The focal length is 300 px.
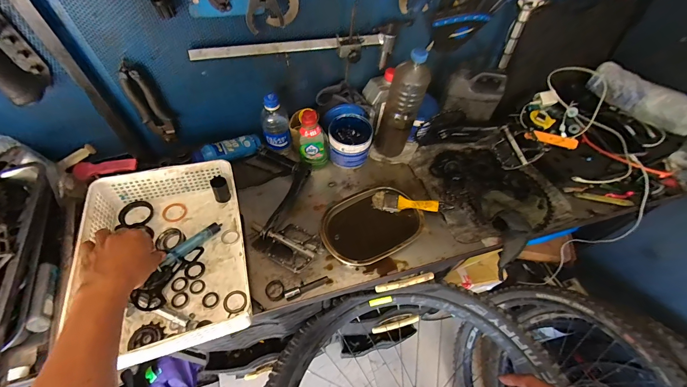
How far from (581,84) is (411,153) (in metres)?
0.502

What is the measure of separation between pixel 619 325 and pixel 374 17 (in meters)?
1.032

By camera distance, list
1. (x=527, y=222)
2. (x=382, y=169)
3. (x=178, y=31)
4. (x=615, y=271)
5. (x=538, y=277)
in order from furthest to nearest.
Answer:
(x=538, y=277) > (x=615, y=271) > (x=382, y=169) > (x=527, y=222) > (x=178, y=31)

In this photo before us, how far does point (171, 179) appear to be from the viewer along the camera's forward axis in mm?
601

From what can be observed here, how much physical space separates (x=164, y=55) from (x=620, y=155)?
3.162ft

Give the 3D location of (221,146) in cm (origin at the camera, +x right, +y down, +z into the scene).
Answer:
(-26.8, -10.4, 65.1)

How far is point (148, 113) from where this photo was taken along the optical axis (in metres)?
0.600

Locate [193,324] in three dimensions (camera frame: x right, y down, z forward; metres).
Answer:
(-0.245, 0.213, 0.482)

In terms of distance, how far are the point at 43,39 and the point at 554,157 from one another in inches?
39.55

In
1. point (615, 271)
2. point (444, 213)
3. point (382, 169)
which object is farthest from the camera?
point (615, 271)

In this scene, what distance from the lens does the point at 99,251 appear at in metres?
0.424

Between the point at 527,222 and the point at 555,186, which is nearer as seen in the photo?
the point at 527,222

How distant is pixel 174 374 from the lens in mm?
977

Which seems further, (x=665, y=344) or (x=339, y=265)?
(x=665, y=344)

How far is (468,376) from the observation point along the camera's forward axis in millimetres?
1158

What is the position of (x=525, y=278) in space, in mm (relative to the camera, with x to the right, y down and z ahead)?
(729, 338, 1181)

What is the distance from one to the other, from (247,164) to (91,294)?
0.406 meters

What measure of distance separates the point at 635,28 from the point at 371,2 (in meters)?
0.781

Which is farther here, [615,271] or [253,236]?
[615,271]

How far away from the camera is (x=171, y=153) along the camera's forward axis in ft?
2.275

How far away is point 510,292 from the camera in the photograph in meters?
1.054

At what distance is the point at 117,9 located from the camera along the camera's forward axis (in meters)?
0.462

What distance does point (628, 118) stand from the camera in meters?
0.767
